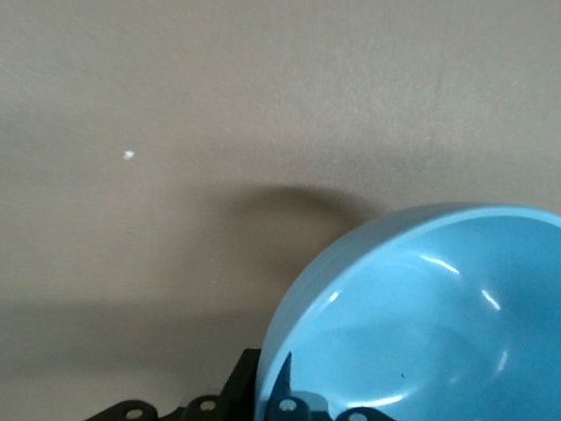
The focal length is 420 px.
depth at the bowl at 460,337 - 174 mm
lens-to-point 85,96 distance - 162 mm
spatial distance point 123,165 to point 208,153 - 34 mm
